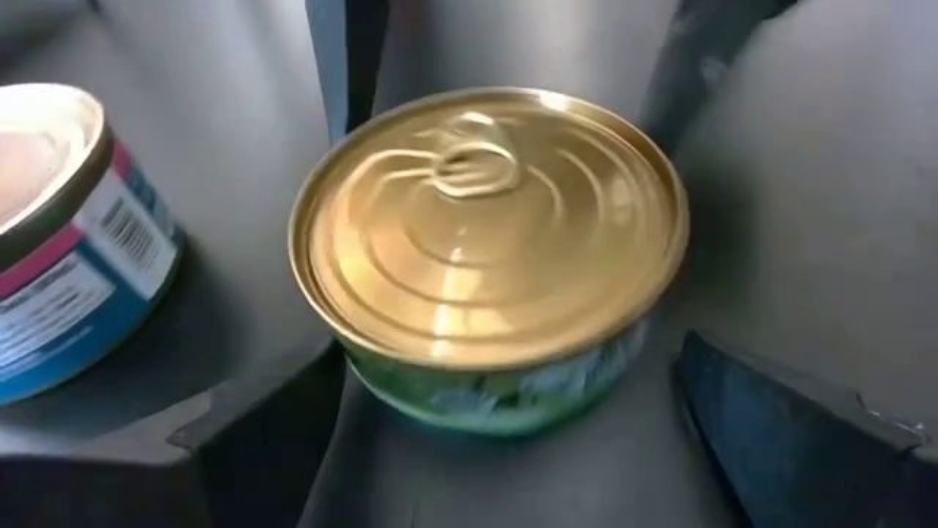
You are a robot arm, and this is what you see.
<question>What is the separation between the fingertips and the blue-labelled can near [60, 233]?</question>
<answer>about 0.104 m</answer>
